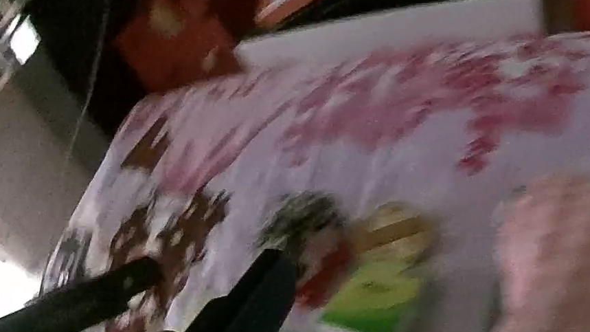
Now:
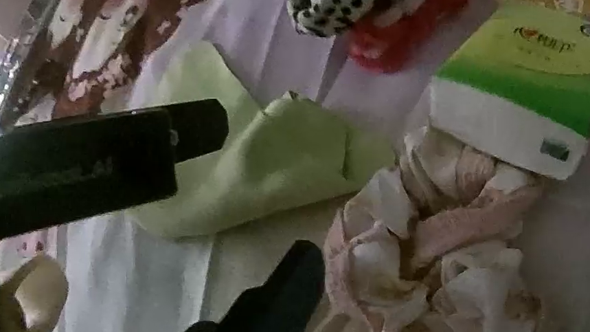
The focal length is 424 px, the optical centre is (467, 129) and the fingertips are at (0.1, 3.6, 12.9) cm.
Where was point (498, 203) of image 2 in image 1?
out of view
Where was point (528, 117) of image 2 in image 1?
out of view
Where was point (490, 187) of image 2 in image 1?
out of view
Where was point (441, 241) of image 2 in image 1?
out of view
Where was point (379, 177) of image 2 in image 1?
out of view
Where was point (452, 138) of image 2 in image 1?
out of view
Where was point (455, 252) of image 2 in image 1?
out of view
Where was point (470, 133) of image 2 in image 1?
out of view
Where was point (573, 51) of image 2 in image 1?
[394, 290]
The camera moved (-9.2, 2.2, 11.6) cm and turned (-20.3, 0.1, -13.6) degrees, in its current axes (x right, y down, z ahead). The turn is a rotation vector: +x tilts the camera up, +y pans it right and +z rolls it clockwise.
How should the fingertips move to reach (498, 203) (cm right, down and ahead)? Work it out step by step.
Same point in image 1: out of view, so can't triangulate
Depth by eye: about 12.2 cm
Right of the camera = (x - centre x) * depth / focal length = (498 - 467) * 12.2 / 424 = 0.9 cm
Down from the camera = (y - centre y) * depth / focal length = (203 - 129) * 12.2 / 424 = 2.1 cm
From the fingertips = (right, down, depth) - fingertips = (0.9, 2.1, 12.2) - (0.1, 3.6, 12.9) = (0.8, -1.5, -0.7) cm
If I closed now, would that point be between the fingertips? maybe
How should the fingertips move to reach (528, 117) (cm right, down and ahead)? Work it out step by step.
Same point in image 1: out of view, so can't triangulate
Depth by eye: about 11.5 cm
Right of the camera = (x - centre x) * depth / focal length = (528 - 467) * 11.5 / 424 = 1.7 cm
Down from the camera = (y - centre y) * depth / focal length = (117 - 129) * 11.5 / 424 = -0.3 cm
From the fingertips = (right, down, depth) - fingertips = (1.7, -0.3, 11.5) - (0.1, 3.6, 12.9) = (1.6, -3.9, -1.4) cm
If I closed now, would that point be between the fingertips? no
